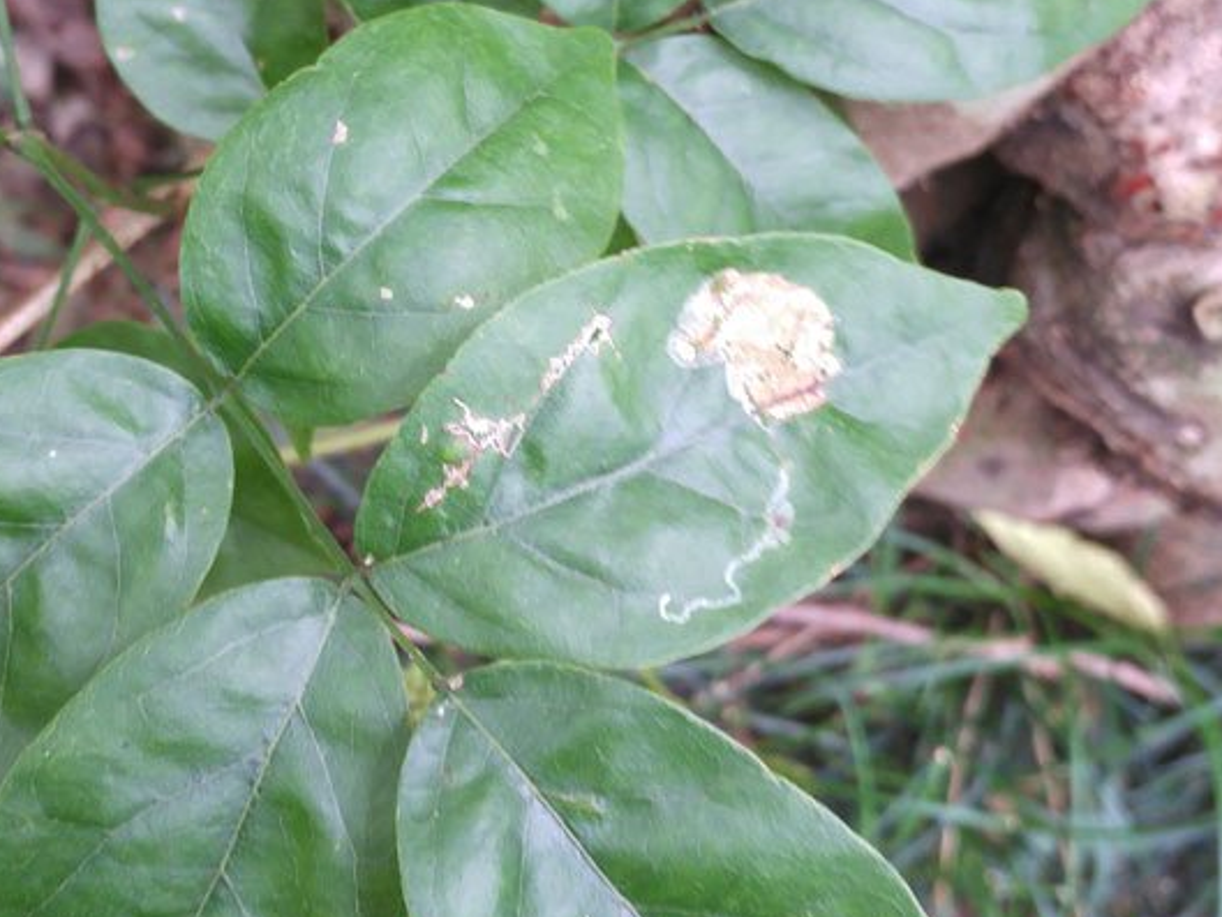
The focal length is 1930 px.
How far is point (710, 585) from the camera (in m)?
0.26
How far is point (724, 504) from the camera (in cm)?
26.6
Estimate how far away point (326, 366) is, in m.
0.28
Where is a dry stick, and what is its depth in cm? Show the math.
Position in the image: (922, 638)
Edges: (731, 643), (1181, 696)
Apparent span = √((1181 - 731)² + (696 - 643)²) = 453 px
True span ≈ 14.9 cm
Distance = focal length × true span / apparent span = 1930 × 14.9 / 453 = 63.5 cm
